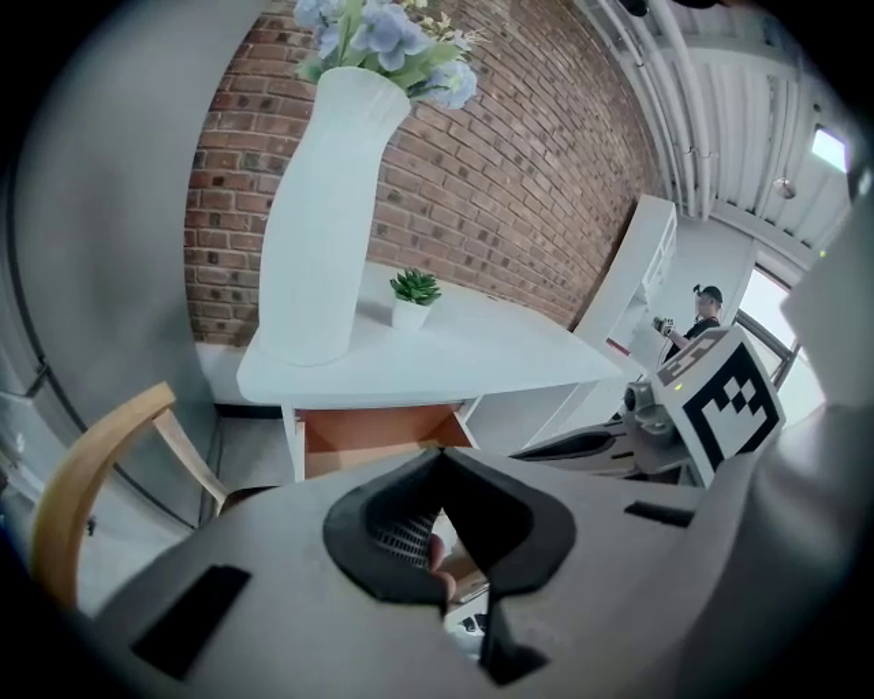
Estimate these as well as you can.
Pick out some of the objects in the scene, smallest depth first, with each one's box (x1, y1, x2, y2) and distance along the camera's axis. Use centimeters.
1. white vase: [259, 67, 410, 366], 13.0 cm
2. small potted succulent: [391, 269, 441, 330], 26.7 cm
3. white vase: [392, 298, 432, 330], 28.6 cm

